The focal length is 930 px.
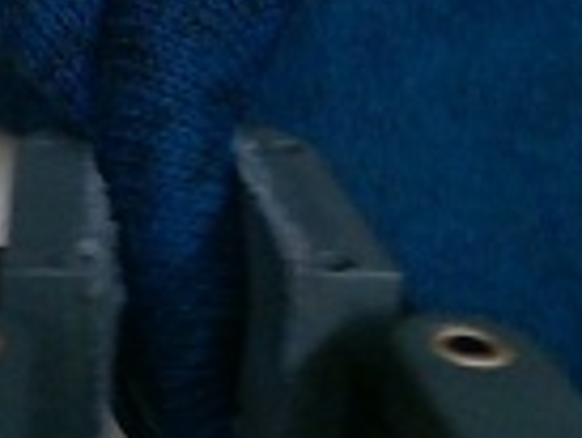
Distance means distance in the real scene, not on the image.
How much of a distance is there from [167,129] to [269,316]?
0.023 metres

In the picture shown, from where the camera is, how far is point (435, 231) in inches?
4.60

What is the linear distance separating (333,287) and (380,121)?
45 millimetres

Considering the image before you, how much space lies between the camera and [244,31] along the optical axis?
0.327 feet

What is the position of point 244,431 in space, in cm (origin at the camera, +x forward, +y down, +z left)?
(9.2, 2.0, 0.5)

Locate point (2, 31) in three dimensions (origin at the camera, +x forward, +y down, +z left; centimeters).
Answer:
(9.9, -2.1, 3.2)

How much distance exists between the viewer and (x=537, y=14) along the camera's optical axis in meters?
0.138

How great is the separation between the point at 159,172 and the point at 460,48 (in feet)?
0.176

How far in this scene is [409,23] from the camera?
127mm

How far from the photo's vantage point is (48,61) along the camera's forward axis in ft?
0.319

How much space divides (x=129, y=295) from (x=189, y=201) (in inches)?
0.44

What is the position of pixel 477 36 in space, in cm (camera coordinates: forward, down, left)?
(13.1, -2.5, -2.4)

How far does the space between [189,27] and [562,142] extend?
58 mm

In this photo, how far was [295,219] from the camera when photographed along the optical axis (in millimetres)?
86

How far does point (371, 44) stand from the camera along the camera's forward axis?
12.3 cm

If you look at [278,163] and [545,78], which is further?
[545,78]

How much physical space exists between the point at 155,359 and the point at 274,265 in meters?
0.017

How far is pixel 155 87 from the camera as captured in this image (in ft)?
0.312

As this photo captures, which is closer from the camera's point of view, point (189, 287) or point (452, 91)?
point (189, 287)

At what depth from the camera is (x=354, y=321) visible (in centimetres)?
8.0
